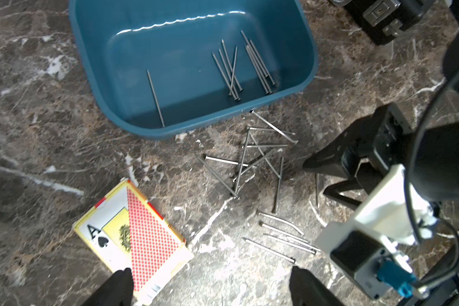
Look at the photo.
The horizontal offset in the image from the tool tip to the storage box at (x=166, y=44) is 2in to the left.
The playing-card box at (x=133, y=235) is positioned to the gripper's left.
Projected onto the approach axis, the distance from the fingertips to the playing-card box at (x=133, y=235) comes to 4in.
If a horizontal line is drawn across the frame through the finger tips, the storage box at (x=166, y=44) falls above it.
